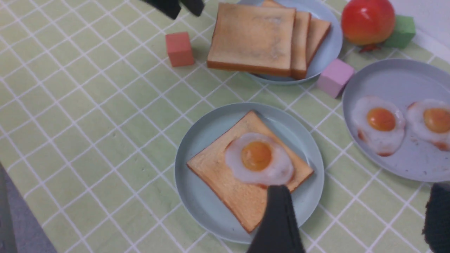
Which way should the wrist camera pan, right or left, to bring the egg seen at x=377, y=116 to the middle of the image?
right
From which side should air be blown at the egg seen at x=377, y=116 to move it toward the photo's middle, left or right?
right
